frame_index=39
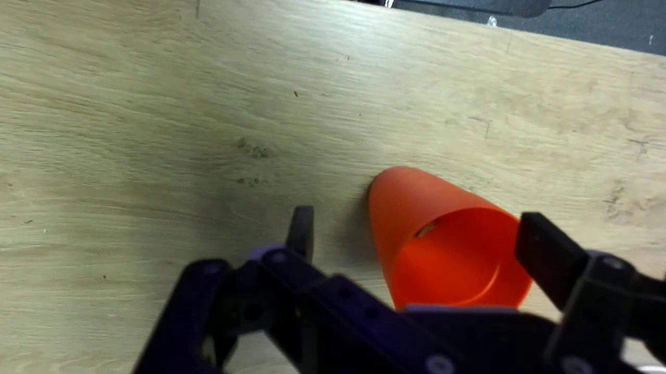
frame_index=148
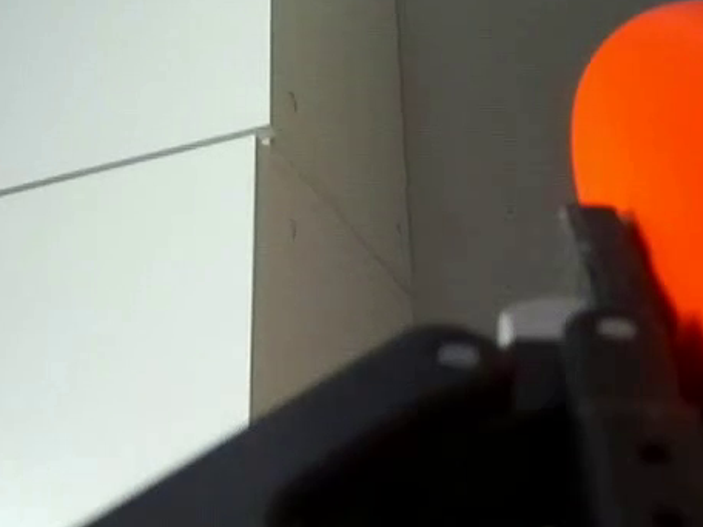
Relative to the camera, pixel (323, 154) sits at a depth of ninety centimetres.
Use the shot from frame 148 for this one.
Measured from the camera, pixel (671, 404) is eleven centimetres away.
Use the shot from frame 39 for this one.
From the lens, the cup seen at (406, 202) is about twenty-five centimetres away.
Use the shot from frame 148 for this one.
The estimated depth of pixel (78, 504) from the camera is seventy-two centimetres.
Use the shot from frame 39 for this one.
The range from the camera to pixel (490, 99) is thirty-three centimetres.
